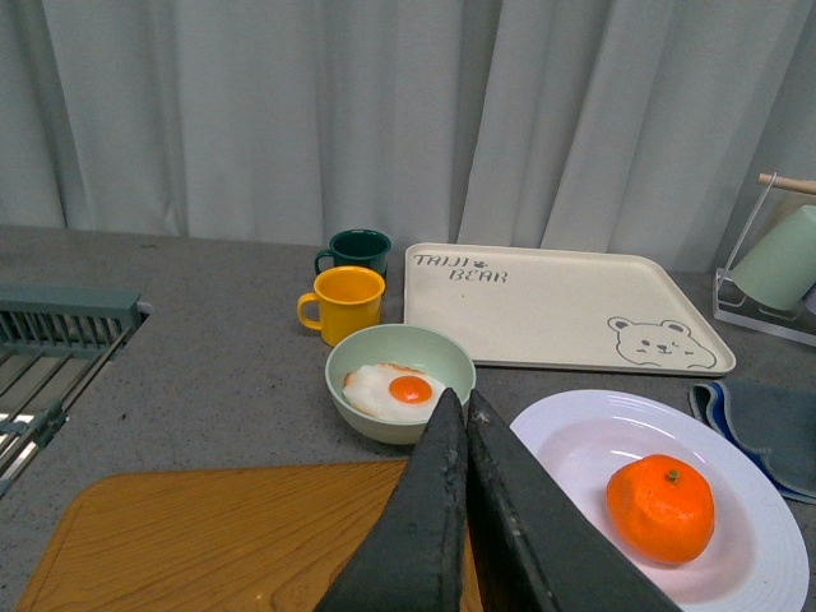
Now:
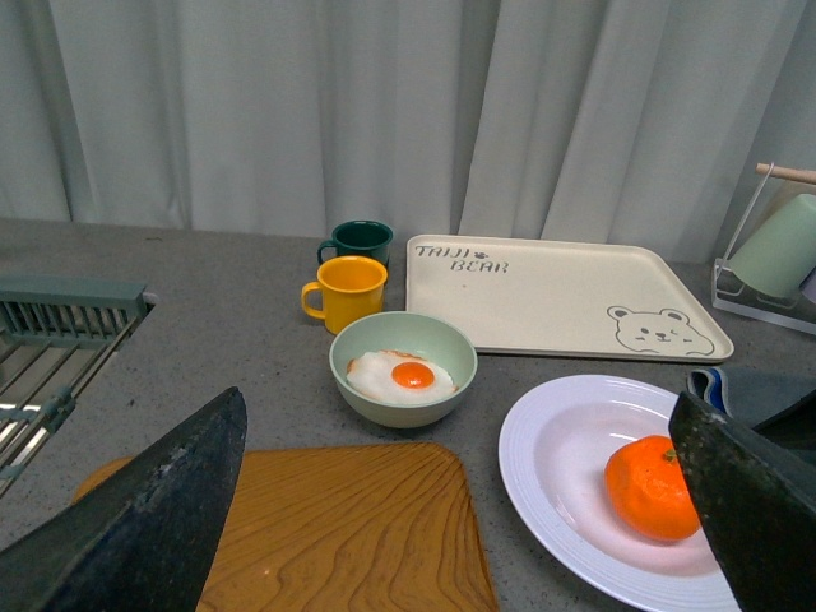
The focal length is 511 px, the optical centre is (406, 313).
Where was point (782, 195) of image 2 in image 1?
[784, 206]
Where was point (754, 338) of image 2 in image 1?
[756, 350]
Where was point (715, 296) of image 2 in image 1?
[717, 307]
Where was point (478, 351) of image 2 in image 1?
[477, 364]
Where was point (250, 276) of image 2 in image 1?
[246, 284]
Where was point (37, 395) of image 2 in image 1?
[29, 405]
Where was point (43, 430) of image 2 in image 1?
[33, 444]
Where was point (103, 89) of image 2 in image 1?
[99, 95]
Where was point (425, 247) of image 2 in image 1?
[423, 256]
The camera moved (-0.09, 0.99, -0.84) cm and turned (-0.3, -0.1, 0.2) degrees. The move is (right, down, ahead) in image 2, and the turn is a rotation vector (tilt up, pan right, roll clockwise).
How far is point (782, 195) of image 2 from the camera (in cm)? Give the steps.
Match in image 1: (784, 206)
Lens distortion: small
With the camera's turn undone = (784, 206) rotated by (0.3, 0.1, -0.2) degrees = (785, 202)
Disparity in y = 202 - 195 = 7 px, too small to triangulate
Depth by eye ≈ 63.0 cm
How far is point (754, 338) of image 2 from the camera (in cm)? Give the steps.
Match in image 1: (756, 350)
Lens distortion: small
With the camera's turn undone = (756, 350) rotated by (0.3, 0.1, -0.2) degrees = (757, 346)
Disparity in y = 346 - 338 = 8 px, too small to triangulate
Depth by eye ≈ 62.2 cm
